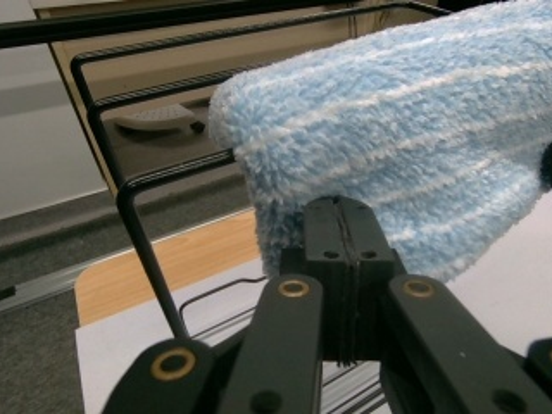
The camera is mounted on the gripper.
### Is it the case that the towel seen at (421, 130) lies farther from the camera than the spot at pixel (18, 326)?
no

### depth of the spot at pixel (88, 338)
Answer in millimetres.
348 millimetres

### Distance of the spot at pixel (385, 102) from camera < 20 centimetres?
yes

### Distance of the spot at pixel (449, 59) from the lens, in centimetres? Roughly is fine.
12 centimetres

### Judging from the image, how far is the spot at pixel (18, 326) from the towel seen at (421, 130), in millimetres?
1251 millimetres

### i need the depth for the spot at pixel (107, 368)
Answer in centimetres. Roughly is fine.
33 centimetres

